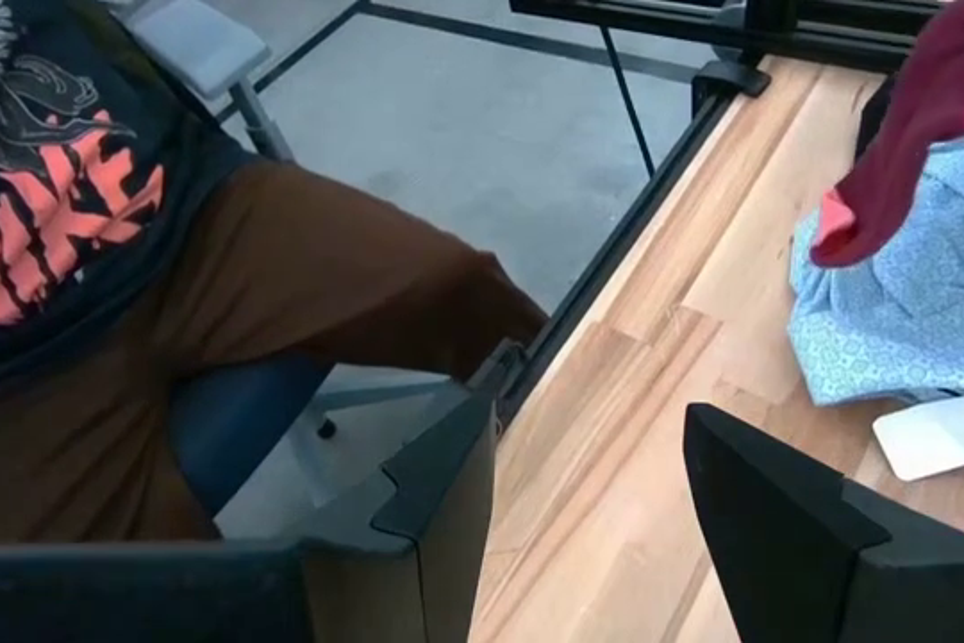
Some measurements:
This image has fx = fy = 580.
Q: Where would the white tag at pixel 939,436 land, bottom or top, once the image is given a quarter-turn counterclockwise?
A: top
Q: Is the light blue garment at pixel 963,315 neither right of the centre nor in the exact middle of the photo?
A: no
